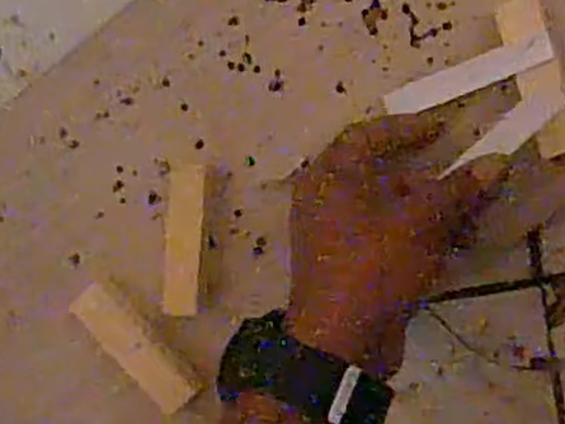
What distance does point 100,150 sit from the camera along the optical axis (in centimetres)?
43.9

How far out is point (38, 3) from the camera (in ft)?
1.487

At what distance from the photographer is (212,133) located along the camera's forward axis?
429mm

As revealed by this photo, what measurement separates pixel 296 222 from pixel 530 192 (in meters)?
0.117

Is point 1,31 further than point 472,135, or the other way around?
point 1,31

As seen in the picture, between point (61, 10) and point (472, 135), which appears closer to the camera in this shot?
point (472, 135)

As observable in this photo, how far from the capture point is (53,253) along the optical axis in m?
0.441

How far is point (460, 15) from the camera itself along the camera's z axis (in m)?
0.403

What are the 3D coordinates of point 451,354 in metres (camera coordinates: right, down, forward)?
(0.088, 0.074, 0.431)

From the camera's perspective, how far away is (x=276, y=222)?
1.400 ft

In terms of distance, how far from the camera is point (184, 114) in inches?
16.97

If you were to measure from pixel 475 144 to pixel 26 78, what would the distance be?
23.6 cm

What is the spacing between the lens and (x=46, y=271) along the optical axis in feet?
1.453

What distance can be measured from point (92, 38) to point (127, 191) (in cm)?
8.2

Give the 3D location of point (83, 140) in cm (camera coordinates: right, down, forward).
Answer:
(-10.3, -3.7, 44.1)

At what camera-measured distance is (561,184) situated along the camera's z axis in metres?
0.414

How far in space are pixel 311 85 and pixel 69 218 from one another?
143 mm

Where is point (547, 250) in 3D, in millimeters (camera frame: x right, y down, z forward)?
(135, 20, 422)

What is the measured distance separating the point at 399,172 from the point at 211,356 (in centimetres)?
13.2

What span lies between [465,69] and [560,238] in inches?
3.88
